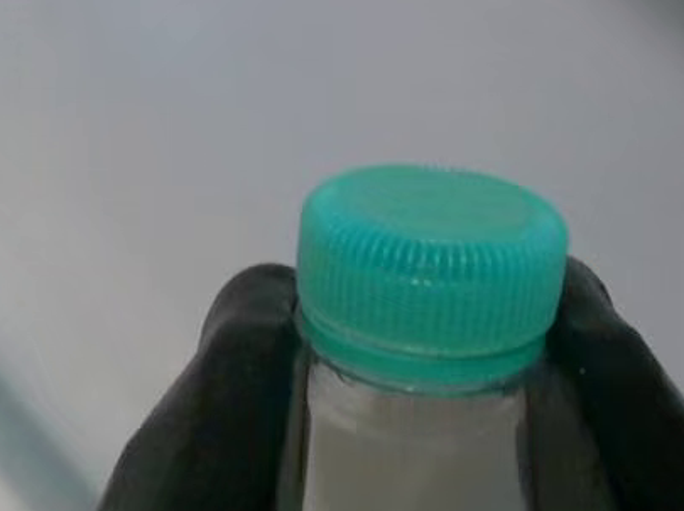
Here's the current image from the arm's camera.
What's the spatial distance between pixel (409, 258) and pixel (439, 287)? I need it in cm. about 0.4 centimetres
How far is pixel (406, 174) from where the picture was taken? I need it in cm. about 8.4 centimetres
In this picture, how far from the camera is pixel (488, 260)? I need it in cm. about 6.7 centimetres
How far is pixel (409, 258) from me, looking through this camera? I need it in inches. about 2.6 inches
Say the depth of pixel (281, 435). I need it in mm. about 62 millimetres
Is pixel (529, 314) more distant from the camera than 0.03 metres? yes
